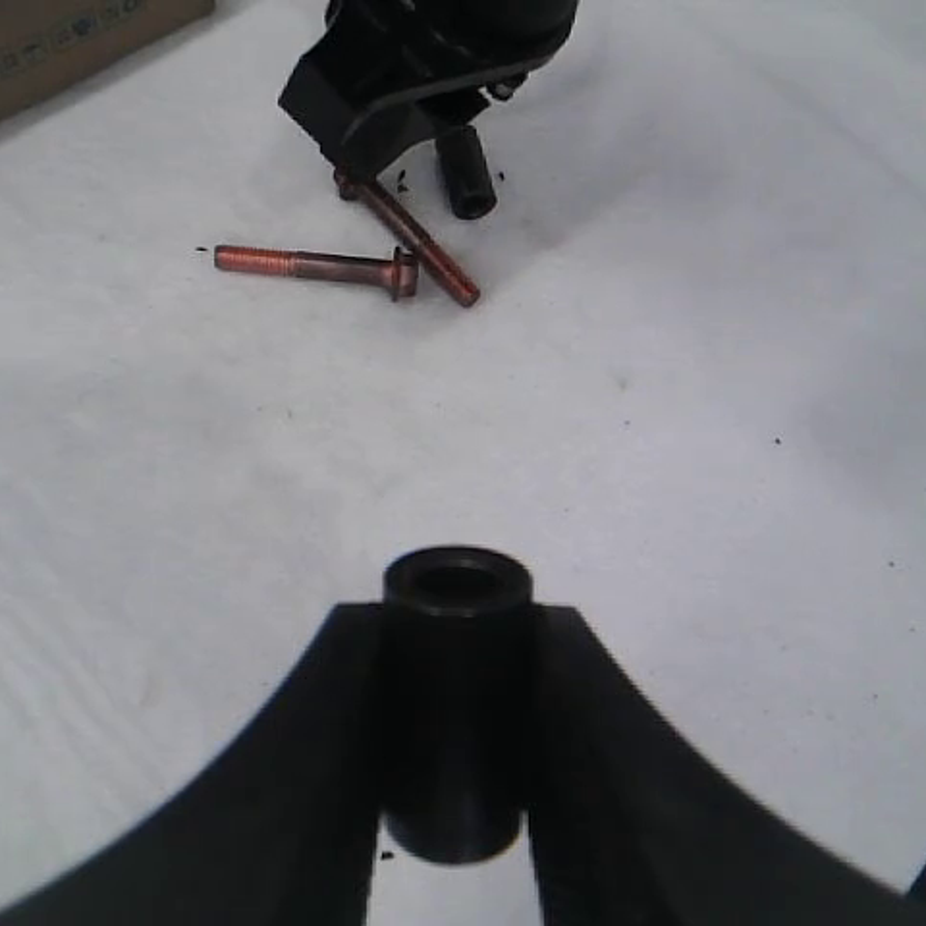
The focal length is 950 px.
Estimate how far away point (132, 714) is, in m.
0.279
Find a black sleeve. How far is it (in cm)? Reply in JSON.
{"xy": [458, 712], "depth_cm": 10.2}
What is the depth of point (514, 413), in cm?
34.0
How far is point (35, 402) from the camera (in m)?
0.317
